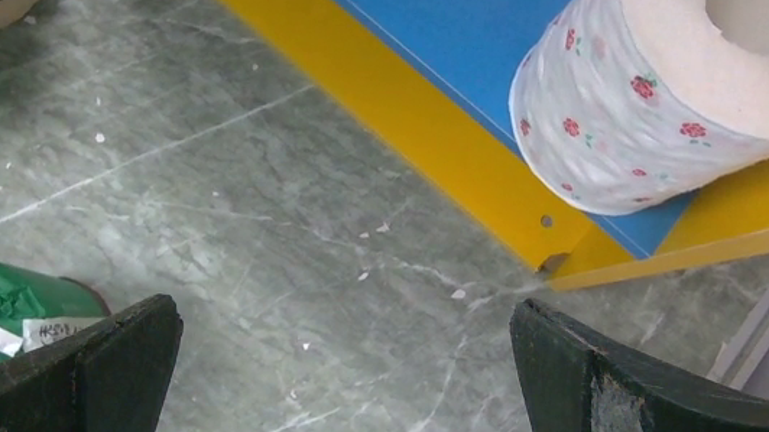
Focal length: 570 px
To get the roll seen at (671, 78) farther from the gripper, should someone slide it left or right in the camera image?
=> right
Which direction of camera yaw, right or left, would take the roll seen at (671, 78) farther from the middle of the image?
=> left
